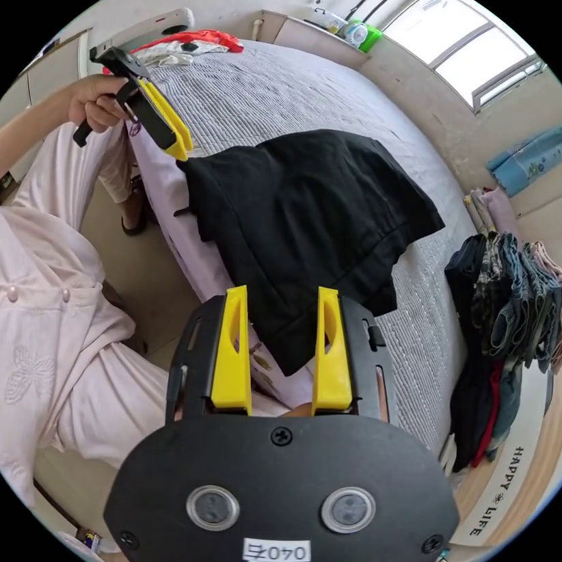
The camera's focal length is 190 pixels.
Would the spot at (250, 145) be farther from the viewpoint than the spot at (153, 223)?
No.

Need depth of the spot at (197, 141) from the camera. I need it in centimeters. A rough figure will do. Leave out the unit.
24

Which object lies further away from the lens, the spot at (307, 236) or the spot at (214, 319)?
spot at (307, 236)

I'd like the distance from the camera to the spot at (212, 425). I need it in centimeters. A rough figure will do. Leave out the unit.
4

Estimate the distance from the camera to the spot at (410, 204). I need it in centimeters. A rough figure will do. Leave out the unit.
30

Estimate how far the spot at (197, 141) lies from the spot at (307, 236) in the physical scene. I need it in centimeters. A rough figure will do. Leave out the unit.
23

